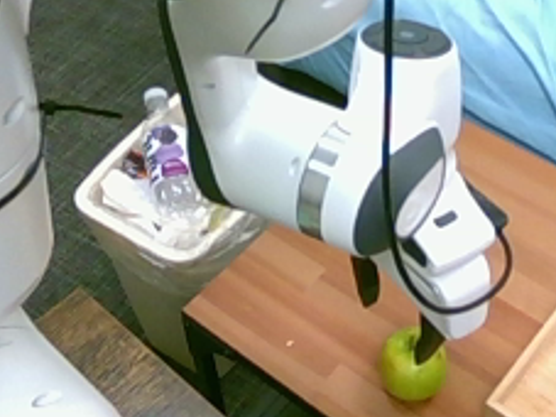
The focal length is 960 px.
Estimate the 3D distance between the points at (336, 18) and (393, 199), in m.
0.194
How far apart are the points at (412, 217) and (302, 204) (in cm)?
8.1
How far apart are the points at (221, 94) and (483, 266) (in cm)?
27.3
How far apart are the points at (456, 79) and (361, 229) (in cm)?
14.4
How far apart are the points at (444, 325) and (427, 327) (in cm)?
5.4
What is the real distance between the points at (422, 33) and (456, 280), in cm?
20.2
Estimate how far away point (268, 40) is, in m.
0.511
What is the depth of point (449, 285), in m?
0.771
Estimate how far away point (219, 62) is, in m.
0.619
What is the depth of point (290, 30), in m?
0.500
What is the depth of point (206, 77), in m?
0.630
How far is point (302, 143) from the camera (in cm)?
68.1
